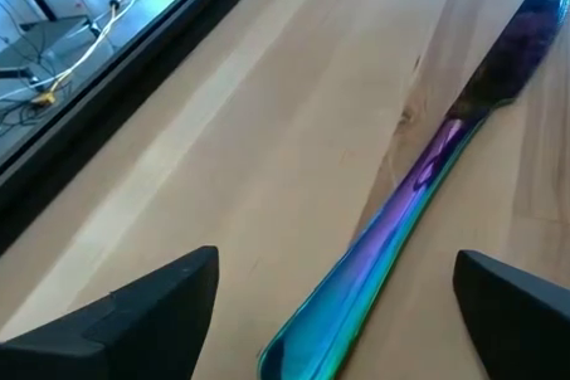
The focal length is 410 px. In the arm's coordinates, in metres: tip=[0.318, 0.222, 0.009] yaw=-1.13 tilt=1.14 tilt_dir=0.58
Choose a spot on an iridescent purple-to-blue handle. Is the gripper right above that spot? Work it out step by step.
Iridescent purple-to-blue handle: at (302, 357)
Where the gripper would land: (346, 286)
Error right in the picture ≈ -0.013 m
Error up in the picture ≈ -0.020 m
Picture right, in the arm's axes = (cos(yaw), sin(yaw)) = (cos(-1.13), sin(-1.13)) = (0.427, -0.904)
Picture up, in the arm's axes = (-sin(yaw), cos(yaw)) = (0.904, 0.427)
Move = error right * picture right + error up * picture up = -0.013 * (0.427, -0.904) + (-0.020) * (0.904, 0.427) = (-0.024, 0.003) m
Target = tip + move = (0.318, 0.222) + (-0.024, 0.003) = (0.294, 0.225) m
Distance to move = sqrt((-0.024)^2 + 0.003^2) = 0.024 m
Lined up (within 0.02 m)? 0.024 >= 0.02, so no
